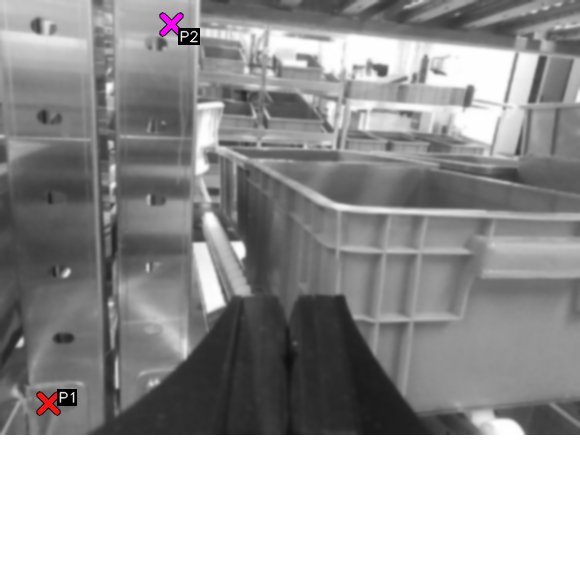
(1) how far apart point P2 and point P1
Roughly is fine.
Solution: Approx. 254 mm.
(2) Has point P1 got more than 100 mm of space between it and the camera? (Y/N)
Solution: Y.
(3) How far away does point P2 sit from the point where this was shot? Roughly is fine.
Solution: Approx. 256 mm.
